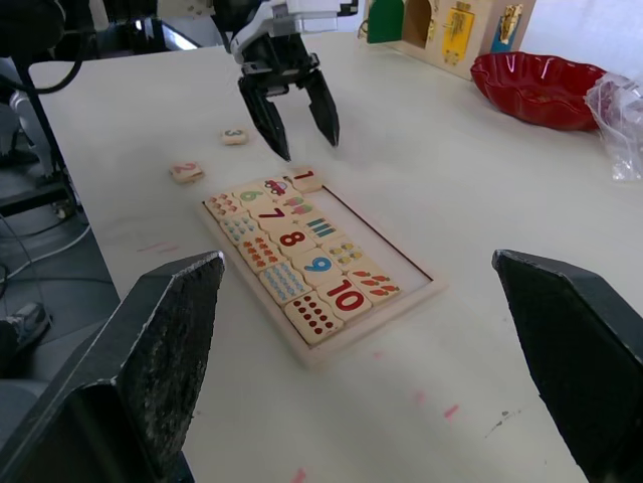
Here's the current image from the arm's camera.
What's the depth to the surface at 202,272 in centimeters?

I'd say 8.9 centimeters.

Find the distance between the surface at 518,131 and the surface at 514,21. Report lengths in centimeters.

Around 23.3 centimeters.

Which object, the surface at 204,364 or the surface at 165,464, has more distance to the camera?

The surface at 204,364 is the farther one.

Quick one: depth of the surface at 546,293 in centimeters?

Estimated at 7.9 centimeters.

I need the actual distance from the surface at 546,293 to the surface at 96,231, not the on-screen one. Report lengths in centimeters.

About 34.4 centimeters, straight-line.

